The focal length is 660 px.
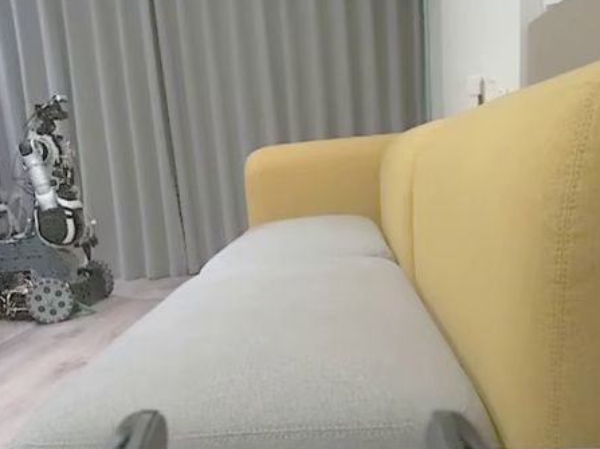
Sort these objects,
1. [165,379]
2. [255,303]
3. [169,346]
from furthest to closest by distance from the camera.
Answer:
[255,303] → [169,346] → [165,379]

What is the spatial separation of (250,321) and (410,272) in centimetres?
73.4

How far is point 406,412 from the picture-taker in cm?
69.7

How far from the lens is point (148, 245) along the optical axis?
393.2 centimetres

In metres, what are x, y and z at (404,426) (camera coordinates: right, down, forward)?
(0.112, 0.212, 0.676)

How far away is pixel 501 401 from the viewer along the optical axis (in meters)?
0.717

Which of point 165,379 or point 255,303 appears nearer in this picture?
point 165,379

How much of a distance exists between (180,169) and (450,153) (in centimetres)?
290.2

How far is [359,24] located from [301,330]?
3.091m

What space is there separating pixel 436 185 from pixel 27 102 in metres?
3.252

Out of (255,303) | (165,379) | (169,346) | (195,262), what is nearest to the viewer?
(165,379)

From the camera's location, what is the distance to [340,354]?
0.838 meters

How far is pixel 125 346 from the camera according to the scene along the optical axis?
1.004 meters

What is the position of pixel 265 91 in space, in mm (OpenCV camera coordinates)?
(-189, -699, 3852)

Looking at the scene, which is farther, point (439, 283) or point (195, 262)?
point (195, 262)

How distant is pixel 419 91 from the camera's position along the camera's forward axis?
3803mm

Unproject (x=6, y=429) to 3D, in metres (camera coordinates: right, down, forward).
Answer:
(-0.771, 0.528, 1.649)

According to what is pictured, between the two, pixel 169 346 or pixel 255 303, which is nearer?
pixel 169 346

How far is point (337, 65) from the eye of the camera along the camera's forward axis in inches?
150.57

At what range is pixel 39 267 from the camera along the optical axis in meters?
3.095

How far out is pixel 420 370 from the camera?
793 millimetres

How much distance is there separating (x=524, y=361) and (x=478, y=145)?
0.373 m

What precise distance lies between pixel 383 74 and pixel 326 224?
60.00 inches
